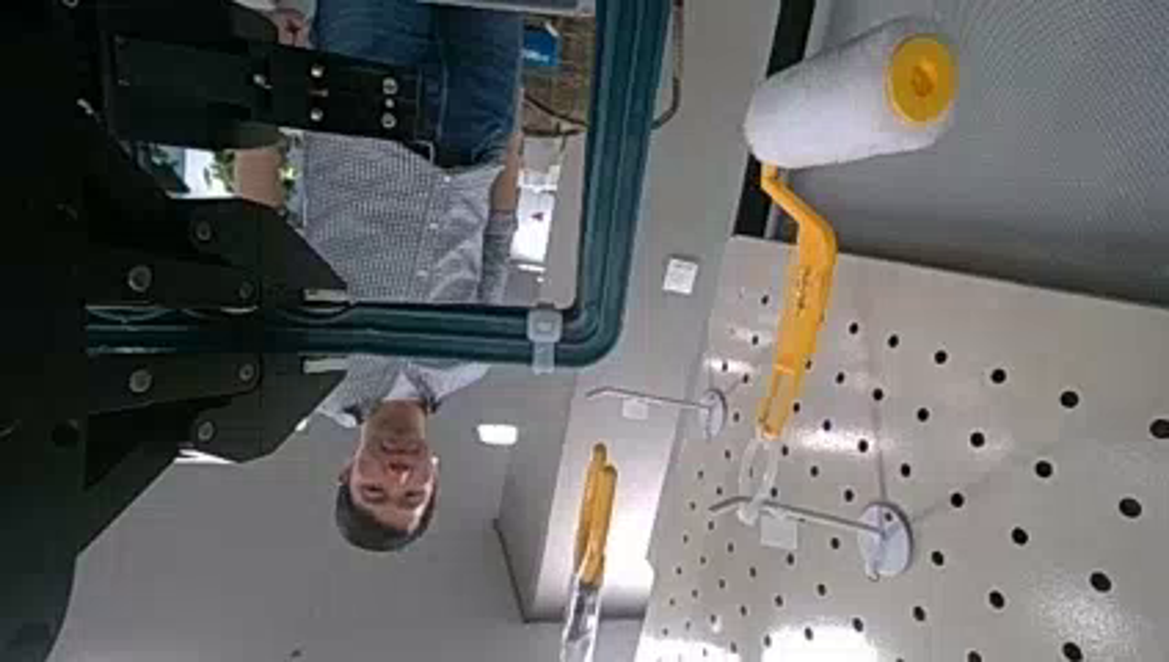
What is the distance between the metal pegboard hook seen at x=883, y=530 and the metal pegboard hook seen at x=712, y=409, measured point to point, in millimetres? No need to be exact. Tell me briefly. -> Best guess: 176 millimeters.
